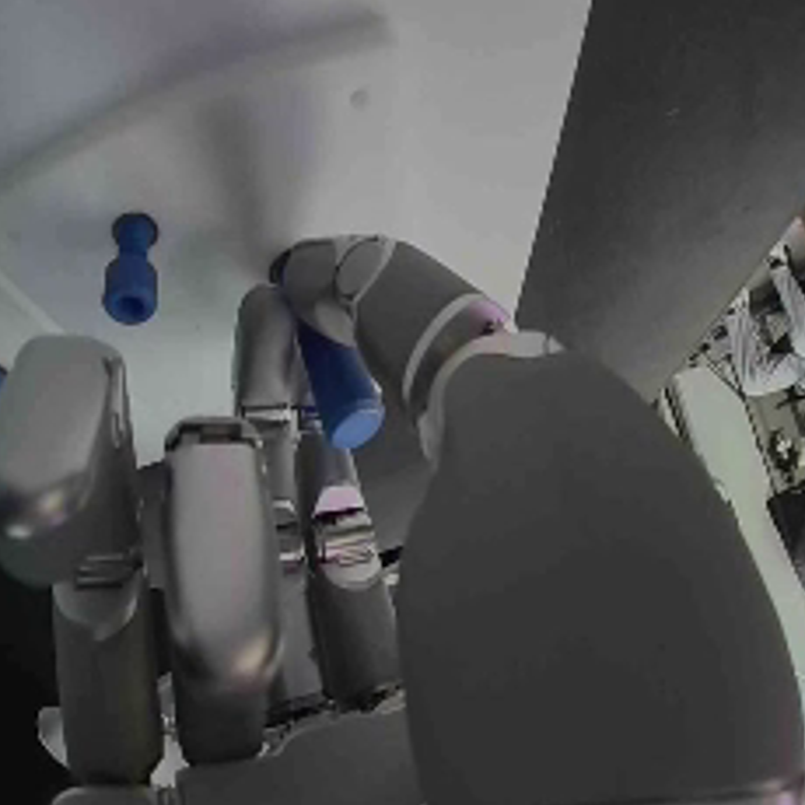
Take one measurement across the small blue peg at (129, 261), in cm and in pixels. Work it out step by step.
Real span ≈ 2.2 cm
Edges: (129, 215), (129, 323)
Span in the image = 323 - 215 = 108 px
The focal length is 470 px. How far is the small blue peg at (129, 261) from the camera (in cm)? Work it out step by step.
Depth = focal length · real span / span in the image = 470 · 2.2 / 108 = 9.6 cm
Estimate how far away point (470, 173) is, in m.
0.133
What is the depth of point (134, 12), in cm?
6.8
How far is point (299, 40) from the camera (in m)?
0.085
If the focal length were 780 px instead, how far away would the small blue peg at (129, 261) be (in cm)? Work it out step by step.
Depth = focal length · real span / span in the image = 780 · 2.2 / 108 = 15.9 cm
